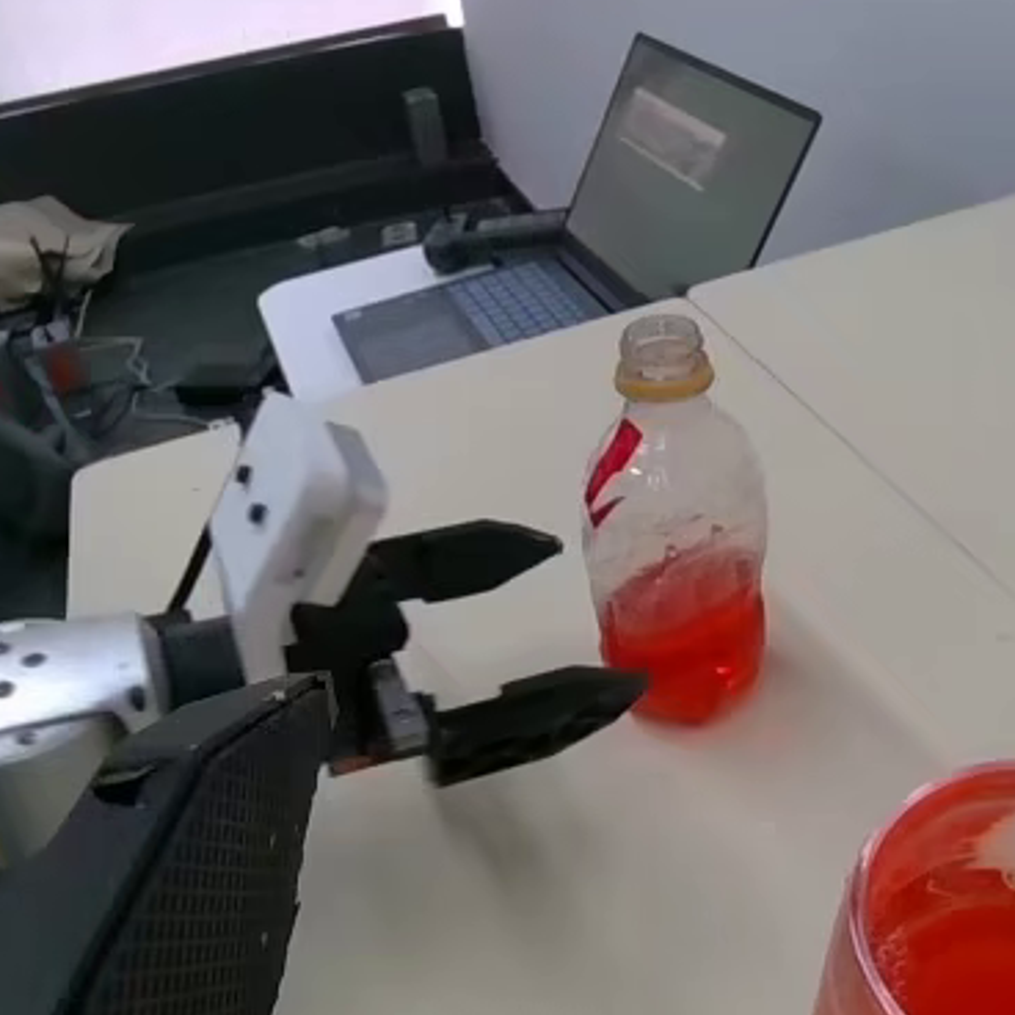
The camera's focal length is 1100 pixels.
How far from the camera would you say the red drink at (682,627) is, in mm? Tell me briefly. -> From the viewpoint of this photo, the red drink at (682,627) is 384mm away.
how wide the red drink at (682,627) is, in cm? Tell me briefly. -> Measured across, the red drink at (682,627) comes to 6cm.
